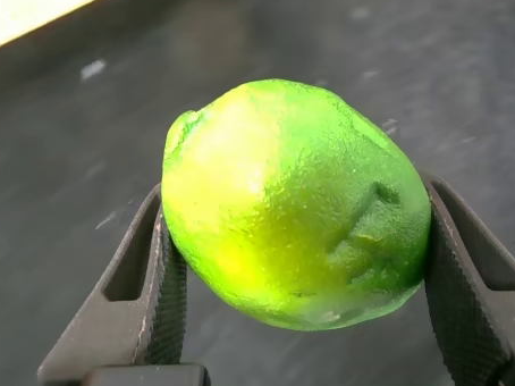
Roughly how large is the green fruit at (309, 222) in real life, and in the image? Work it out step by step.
Actual span ≈ 6.9 cm
Edges: (198, 111), (395, 308)
Span in the image = √((395 - 198)² + (308 - 111)²) = 279 px
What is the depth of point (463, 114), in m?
0.249
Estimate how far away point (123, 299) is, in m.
0.082
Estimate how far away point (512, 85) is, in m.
0.256
